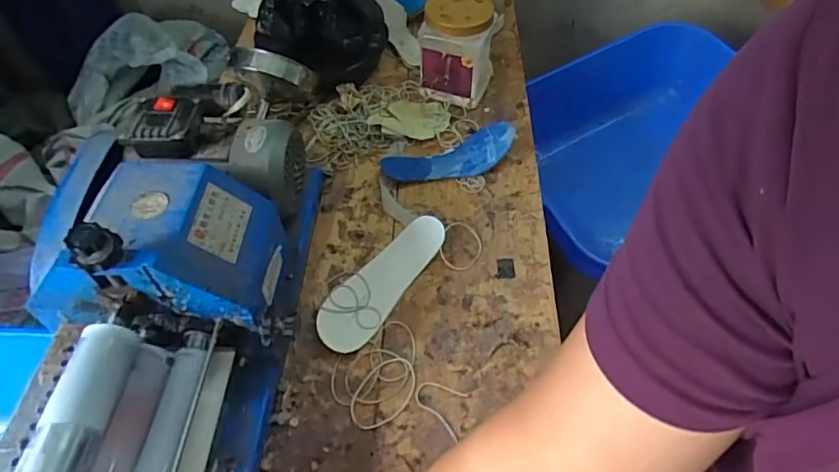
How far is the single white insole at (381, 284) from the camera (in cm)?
75.2
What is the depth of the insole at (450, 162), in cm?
89.6
